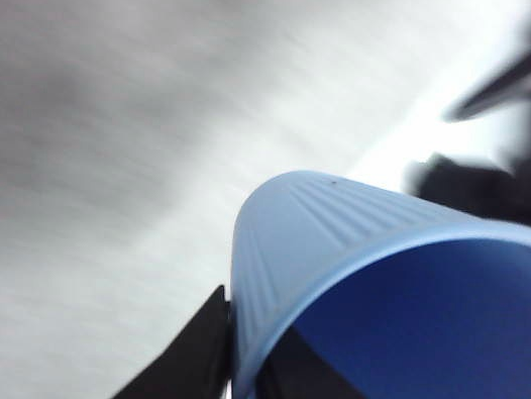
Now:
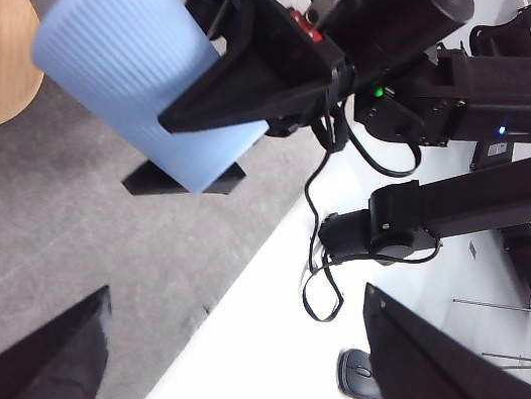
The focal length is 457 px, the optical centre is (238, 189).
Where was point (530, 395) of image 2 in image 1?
on the gripper
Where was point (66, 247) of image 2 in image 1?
out of view
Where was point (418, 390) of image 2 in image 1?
on the gripper
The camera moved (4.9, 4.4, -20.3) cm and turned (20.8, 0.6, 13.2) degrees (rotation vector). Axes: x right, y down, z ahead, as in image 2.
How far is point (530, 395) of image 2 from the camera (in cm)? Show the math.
Same point in image 1: it moves with the camera, so can't triangulate
Estimated depth ≈ 7.6 cm
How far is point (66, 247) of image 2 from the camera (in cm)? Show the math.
Same point in image 1: out of view, so can't triangulate
Estimated depth ≈ 35.5 cm
